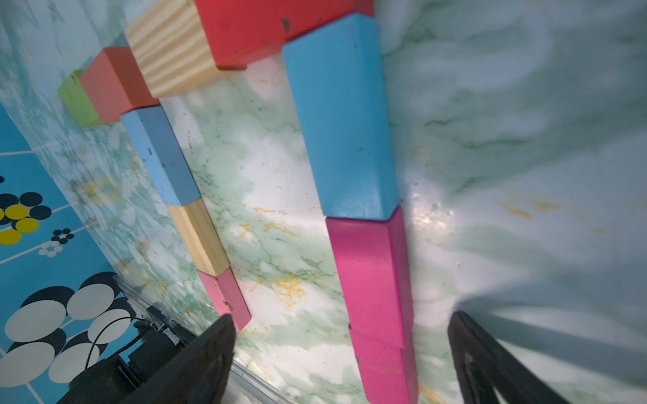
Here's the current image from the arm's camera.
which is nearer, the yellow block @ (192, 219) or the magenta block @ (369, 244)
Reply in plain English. From the camera's viewpoint, the closer of the yellow block @ (192, 219) and the magenta block @ (369, 244) is the magenta block.
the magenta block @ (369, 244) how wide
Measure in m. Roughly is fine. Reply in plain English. Measured across, the magenta block @ (369, 244) comes to 0.03 m.
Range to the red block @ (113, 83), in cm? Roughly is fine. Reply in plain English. In this image, the depth of the red block @ (113, 83) is roughly 13 cm.
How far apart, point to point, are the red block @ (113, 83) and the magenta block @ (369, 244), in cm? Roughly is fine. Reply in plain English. The magenta block @ (369, 244) lies at a distance from the red block @ (113, 83) of about 16 cm.
